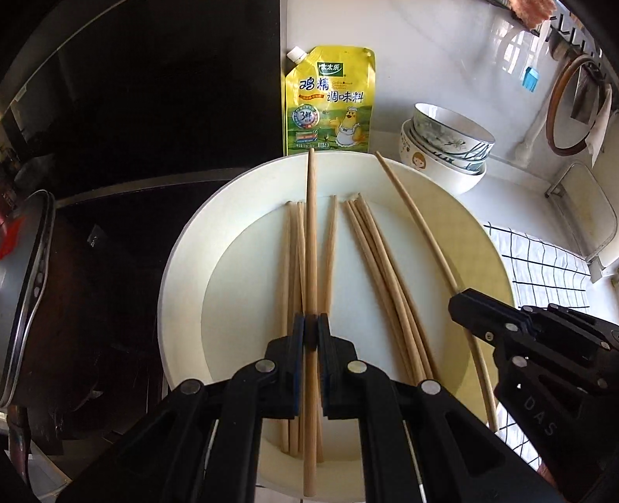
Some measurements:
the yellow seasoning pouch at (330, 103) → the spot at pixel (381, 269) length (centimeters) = 23
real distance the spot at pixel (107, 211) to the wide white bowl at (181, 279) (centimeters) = 27
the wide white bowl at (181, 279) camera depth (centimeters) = 16
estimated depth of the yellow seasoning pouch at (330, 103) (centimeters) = 29
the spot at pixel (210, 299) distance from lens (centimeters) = 20
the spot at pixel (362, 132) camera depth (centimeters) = 32
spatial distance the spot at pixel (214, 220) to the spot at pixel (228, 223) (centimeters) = 2
